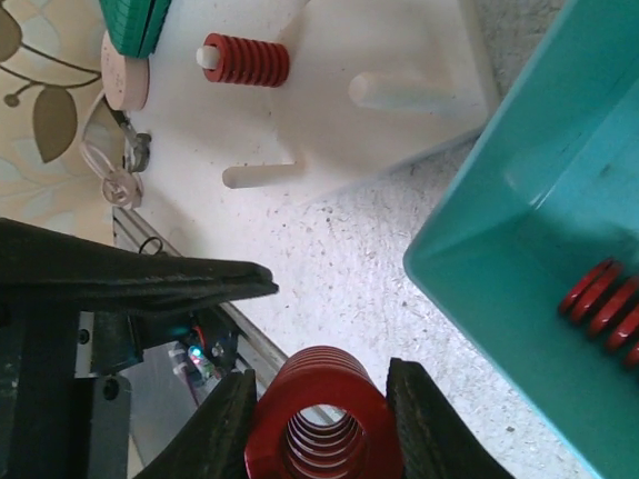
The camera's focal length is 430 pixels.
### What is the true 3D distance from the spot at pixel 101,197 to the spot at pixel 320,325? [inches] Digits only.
21.3

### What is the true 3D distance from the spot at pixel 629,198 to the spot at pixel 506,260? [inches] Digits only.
2.0

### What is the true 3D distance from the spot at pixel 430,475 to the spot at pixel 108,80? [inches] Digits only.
24.8

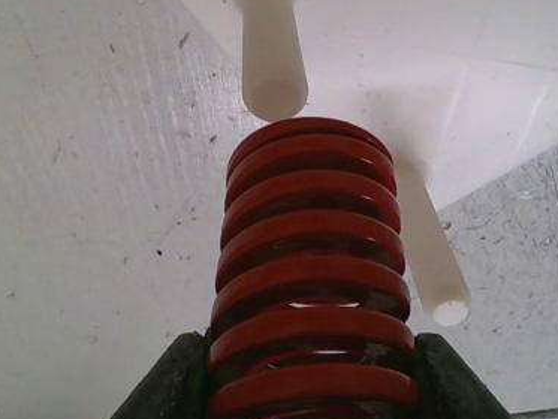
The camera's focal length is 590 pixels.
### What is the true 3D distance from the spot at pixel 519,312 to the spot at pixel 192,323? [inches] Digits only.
6.0

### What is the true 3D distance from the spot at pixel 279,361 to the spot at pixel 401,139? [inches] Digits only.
4.9

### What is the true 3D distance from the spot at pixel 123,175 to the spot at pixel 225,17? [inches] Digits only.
3.1

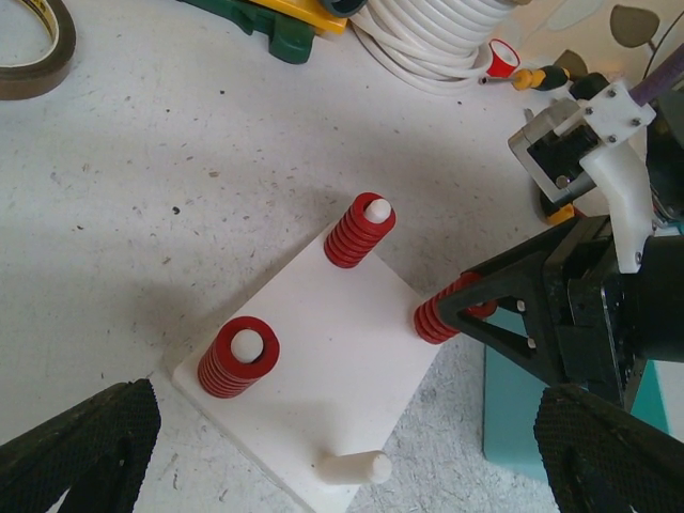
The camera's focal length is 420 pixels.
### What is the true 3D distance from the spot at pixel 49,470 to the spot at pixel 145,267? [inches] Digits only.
8.0

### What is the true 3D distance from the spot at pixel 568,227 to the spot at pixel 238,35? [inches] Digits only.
13.1

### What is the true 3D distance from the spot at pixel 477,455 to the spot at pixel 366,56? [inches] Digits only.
15.9

